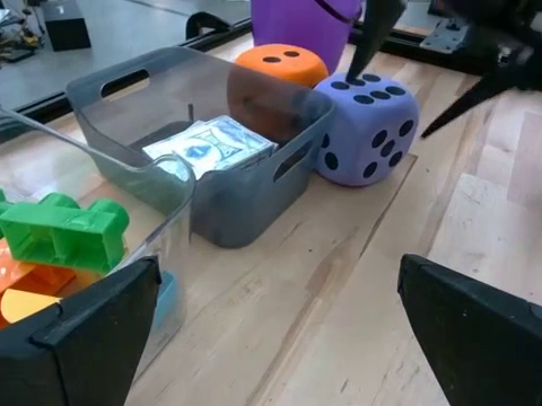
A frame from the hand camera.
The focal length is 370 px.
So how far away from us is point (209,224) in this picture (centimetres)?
That's 27.0 cm.
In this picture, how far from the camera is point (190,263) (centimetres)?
26.2 cm.
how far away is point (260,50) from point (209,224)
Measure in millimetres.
roughly 204 mm
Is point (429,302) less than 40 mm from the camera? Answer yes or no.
no
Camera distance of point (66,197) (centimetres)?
About 22.1 cm.
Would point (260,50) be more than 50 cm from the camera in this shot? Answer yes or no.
no
